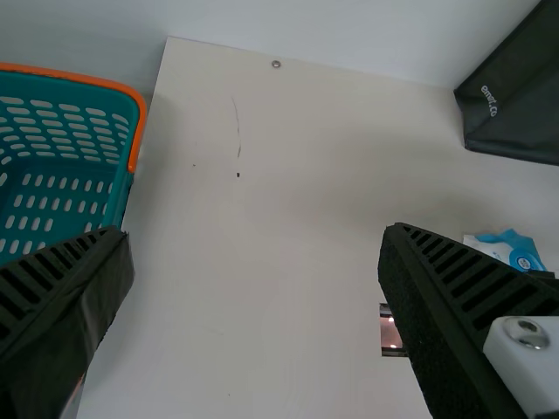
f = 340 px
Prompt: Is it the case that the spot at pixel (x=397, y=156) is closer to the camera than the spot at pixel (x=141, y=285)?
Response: No

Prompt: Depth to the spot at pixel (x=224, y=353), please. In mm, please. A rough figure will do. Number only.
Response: 361

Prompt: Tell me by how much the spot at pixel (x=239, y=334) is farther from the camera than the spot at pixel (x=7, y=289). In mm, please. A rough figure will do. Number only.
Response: 293

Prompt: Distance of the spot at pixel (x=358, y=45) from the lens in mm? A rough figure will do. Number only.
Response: 520

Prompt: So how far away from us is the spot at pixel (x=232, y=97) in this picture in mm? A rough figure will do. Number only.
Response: 494

